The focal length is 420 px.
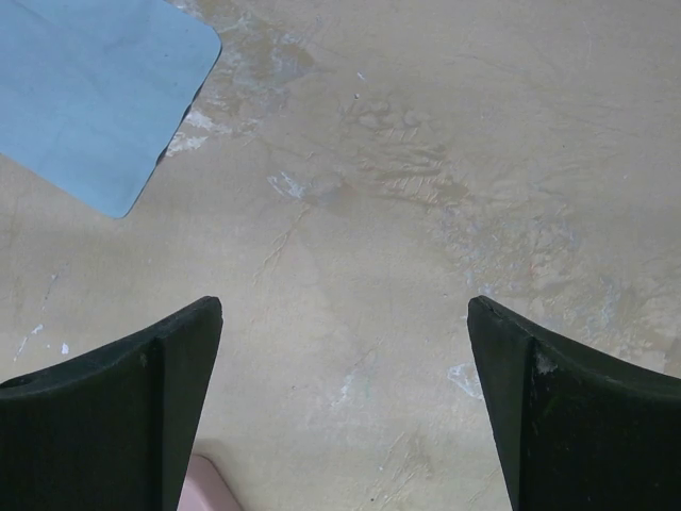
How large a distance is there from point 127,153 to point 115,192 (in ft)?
0.085

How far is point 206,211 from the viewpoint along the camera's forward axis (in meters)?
0.270

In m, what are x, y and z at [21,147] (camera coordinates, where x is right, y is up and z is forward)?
(-0.210, 0.073, 0.266)

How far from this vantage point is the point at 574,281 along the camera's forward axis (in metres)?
0.275

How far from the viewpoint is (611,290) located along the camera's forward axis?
0.275 m

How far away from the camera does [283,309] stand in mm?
273

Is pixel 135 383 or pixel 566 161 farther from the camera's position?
pixel 566 161

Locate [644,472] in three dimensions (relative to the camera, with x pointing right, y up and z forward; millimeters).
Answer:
(45, -32, 63)

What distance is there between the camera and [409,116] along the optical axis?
0.268m

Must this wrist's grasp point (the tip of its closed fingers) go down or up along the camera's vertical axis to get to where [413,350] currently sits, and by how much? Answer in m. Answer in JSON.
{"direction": "down", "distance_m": 0.043}

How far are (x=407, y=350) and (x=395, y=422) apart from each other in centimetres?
4.9

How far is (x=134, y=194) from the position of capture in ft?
0.880

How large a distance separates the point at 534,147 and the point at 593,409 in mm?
233

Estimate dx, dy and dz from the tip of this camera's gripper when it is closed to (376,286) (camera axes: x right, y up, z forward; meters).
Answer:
(0.020, -0.001, 0.124)

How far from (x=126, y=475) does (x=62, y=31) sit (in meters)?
0.293

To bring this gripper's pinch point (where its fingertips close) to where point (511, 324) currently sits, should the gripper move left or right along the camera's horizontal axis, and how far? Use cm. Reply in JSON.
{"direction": "right", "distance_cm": 4.6}

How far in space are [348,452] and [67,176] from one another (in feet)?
0.848

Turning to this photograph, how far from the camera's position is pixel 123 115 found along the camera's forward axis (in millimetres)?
266

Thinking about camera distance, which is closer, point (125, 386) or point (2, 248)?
point (125, 386)

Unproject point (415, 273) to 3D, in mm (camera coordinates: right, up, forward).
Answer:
(44, -8, 273)

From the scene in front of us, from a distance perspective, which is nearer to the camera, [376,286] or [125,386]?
[125,386]

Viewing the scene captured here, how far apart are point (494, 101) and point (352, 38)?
10.0 cm

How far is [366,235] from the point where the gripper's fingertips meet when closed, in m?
0.127

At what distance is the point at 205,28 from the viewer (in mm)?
263

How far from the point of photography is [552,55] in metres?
0.267
